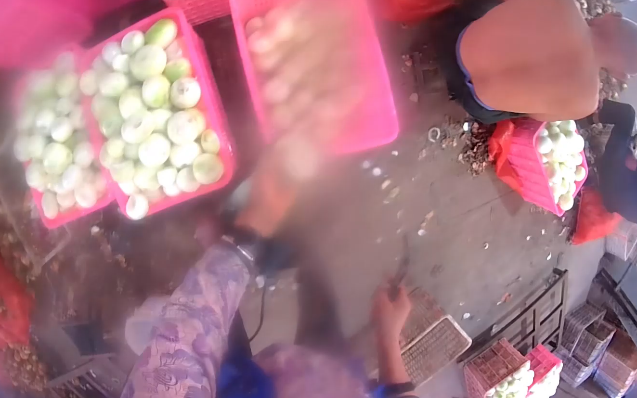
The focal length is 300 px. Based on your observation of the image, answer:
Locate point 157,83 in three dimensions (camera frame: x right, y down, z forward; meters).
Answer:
(-0.390, -0.274, 0.599)

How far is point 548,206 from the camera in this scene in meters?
1.18

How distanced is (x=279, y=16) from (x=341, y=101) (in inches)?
14.00

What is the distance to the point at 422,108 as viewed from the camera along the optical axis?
44.52 inches

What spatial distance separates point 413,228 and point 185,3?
126.8cm

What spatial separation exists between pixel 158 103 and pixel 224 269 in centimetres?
47.8

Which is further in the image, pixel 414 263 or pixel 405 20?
pixel 414 263

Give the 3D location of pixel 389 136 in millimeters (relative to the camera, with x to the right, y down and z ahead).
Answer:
(280, -241, 1120)

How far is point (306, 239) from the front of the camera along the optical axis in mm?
1118

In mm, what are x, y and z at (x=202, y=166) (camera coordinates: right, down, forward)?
(-285, -78, 690)

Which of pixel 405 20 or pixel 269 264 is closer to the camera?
pixel 405 20

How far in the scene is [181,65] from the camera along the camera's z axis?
2.136 ft

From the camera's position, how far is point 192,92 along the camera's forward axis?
2.161 feet

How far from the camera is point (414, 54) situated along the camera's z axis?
102.4cm

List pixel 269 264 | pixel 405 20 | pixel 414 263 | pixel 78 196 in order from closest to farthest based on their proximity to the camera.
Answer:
pixel 78 196 → pixel 405 20 → pixel 269 264 → pixel 414 263

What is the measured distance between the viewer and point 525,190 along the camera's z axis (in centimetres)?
126.8

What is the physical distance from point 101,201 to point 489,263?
70.62 inches

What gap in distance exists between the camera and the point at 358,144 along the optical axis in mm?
1070

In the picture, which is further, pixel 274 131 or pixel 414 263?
pixel 414 263

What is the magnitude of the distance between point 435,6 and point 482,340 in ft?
6.11

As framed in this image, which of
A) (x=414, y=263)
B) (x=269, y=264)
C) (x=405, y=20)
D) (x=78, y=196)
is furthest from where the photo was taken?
(x=414, y=263)

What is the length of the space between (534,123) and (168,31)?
1426 millimetres

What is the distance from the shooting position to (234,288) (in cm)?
41.2
